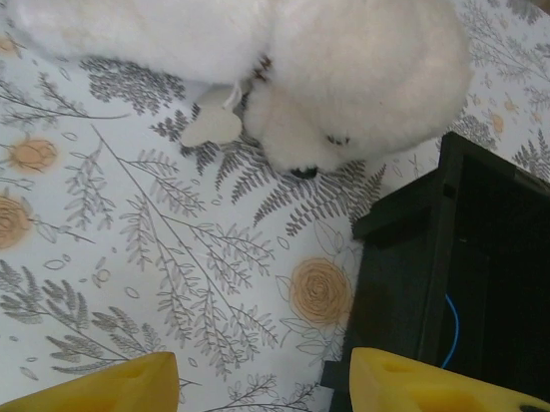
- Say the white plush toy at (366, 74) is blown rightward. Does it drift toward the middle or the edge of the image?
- the edge
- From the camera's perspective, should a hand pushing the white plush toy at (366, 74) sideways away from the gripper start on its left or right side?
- left
